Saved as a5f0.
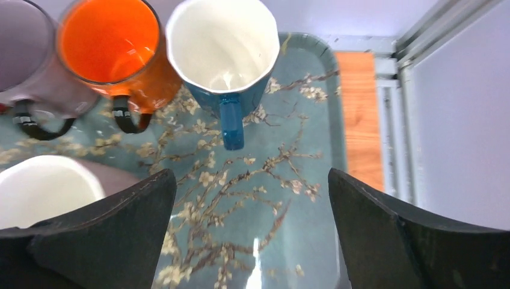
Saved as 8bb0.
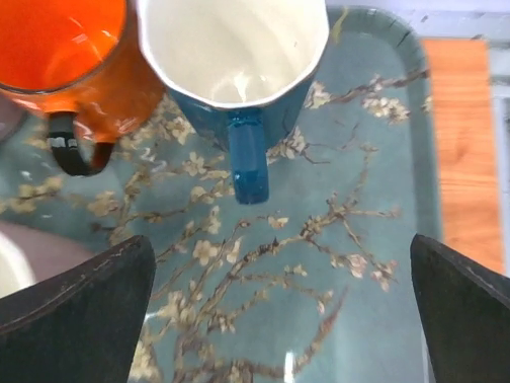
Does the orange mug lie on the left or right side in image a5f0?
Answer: left
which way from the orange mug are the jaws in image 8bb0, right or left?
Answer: right
